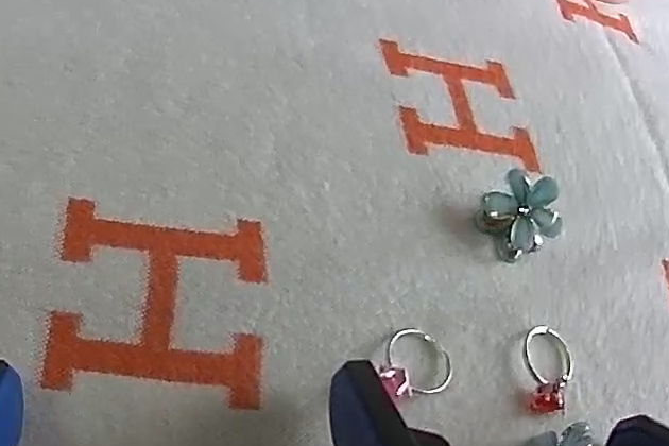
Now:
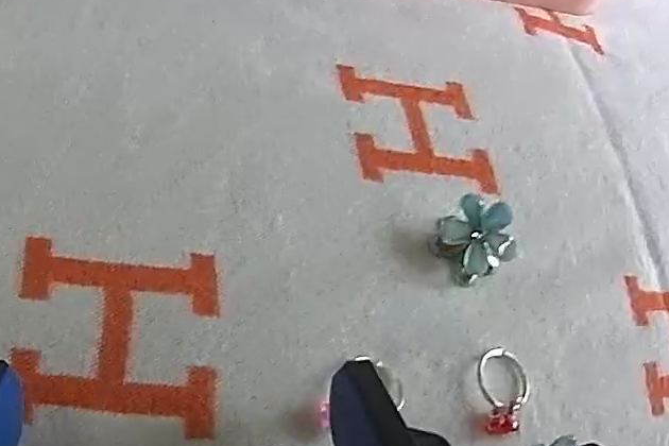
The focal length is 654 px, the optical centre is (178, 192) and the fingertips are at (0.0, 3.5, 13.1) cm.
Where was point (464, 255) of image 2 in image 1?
[510, 230]
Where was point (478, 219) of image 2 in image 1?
[524, 194]
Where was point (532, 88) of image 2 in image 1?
[571, 71]
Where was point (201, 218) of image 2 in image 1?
[246, 184]
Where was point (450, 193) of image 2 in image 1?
[494, 169]
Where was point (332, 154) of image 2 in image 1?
[377, 126]
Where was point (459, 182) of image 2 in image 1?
[502, 159]
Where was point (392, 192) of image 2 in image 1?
[437, 166]
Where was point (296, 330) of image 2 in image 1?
[344, 300]
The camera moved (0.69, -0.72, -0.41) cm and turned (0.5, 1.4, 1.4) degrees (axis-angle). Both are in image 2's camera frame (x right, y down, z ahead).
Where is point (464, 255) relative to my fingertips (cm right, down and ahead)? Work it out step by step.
In image 1: (510, 230)
Lens distortion: noticeable, but triangulation still works here
Without the rotation = (510, 230) rotated by (-0.5, -1.4, -1.4) degrees = (491, 227)
Shift in y = 227 - 255 = -28 px
Pixels from centre = 227 - 192 = 35 px
Depth = (focal length * move down - pixels from centre * move ahead) / shift = (654 * (-0.72) - 35 * (-0.41)) / (-28) = (-470.88 - (-14.35)) / (-28) = -456.53 / (-28) = 16.3 cm
Right of the camera ~ 7.7 cm
Down from the camera ~ 1.7 cm
Offset = (right, down, depth) - fingertips = (7.7, 1.7, 16.3) - (0.0, 3.5, 13.1) = (7.7, -1.8, 3.2) cm
Would the fingertips close on that exact spot? no
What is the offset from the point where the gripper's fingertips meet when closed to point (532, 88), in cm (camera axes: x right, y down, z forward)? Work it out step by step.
In image 1: (571, 71)
Lens distortion: too large to triangulate
Estimated depth ~ 20.8 cm
Right of the camera ~ 12.7 cm
Down from the camera ~ -3.7 cm
Offset = (right, down, depth) - fingertips = (12.7, -3.7, 20.8) - (0.0, 3.5, 13.1) = (12.7, -7.2, 7.7) cm
Would the fingertips close on that exact spot? no
